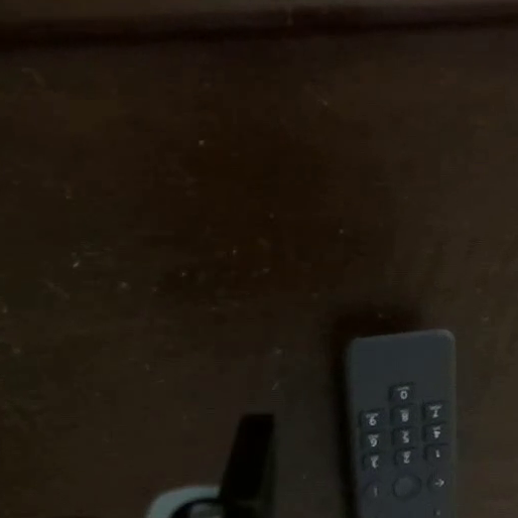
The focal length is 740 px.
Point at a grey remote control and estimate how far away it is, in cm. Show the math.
Position in the image: (404, 471)
Edges: (349, 471), (453, 469)
Apparent size = √((453 − 349)² + (471 − 469)²) = 104 px
True size ≈ 4.5 cm
Depth = focal length × true size ÷ apparent size = 740 × 4.5 ÷ 104 = 32.0 cm
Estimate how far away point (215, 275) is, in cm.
30.4
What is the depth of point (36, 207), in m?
0.287
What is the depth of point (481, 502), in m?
0.346
